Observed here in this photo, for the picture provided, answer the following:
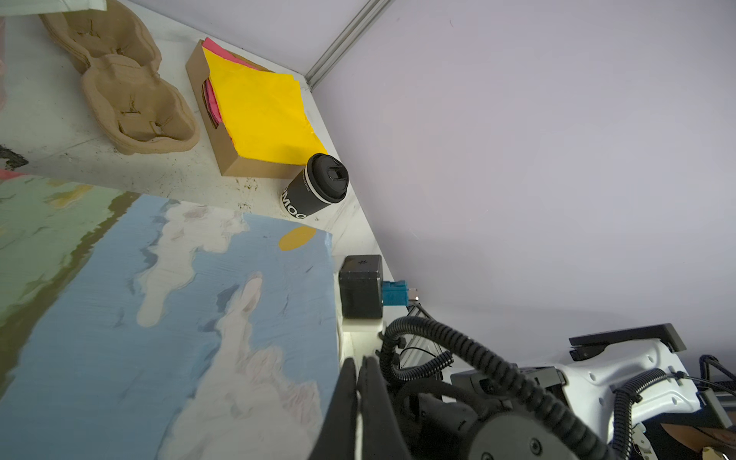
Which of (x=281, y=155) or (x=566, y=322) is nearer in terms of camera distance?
(x=281, y=155)

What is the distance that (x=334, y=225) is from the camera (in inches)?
23.89

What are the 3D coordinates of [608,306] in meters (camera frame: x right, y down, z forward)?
(0.526, 0.158, 0.548)

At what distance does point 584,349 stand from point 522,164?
1.254ft

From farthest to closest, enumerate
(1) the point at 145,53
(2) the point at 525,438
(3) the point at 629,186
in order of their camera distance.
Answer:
(3) the point at 629,186 > (1) the point at 145,53 > (2) the point at 525,438

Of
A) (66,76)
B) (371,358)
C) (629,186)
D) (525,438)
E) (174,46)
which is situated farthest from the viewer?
(629,186)

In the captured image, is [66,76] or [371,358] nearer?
[371,358]

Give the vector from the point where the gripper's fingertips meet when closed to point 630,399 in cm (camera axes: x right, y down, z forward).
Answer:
(24.9, 9.8, 14.5)

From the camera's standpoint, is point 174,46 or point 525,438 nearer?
point 525,438

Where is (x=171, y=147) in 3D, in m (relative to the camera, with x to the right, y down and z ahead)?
(-0.241, -0.094, 0.328)

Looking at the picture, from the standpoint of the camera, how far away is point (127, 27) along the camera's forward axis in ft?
1.159

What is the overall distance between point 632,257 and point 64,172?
90.5cm

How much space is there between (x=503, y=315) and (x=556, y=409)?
0.649 m

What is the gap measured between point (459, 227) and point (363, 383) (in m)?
0.650

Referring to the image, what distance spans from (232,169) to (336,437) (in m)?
0.438

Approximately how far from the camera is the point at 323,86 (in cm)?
80.6

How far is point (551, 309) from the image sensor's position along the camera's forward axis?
0.604 metres

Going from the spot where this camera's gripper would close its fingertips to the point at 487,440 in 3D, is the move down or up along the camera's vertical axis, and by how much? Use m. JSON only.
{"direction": "down", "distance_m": 0.048}

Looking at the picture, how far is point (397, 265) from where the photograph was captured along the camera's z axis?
785mm

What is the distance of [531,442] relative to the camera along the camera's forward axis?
13.0 centimetres

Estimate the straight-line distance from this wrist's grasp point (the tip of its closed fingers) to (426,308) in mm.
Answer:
718

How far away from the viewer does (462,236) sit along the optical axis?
677mm

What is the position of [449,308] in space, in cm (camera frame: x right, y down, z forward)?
(24.9, 21.6, 72.8)

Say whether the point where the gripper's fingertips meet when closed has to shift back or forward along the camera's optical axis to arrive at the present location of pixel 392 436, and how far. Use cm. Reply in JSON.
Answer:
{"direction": "back", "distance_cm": 3.3}

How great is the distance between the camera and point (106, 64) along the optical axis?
12.04 inches

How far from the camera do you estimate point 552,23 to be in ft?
1.706

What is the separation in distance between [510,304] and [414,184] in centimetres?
37.6
